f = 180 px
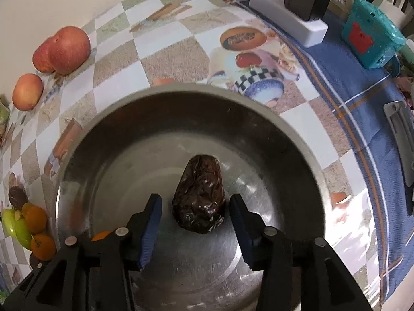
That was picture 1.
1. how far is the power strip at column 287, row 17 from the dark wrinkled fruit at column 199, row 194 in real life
approx. 224 millimeters
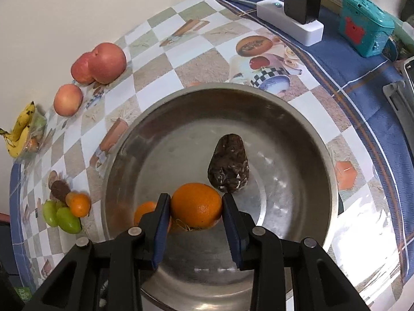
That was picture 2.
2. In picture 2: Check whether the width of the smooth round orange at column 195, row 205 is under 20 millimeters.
no
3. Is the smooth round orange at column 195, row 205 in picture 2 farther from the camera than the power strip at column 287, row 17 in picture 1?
no
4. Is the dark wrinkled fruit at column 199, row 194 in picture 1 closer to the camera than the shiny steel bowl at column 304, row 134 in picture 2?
yes
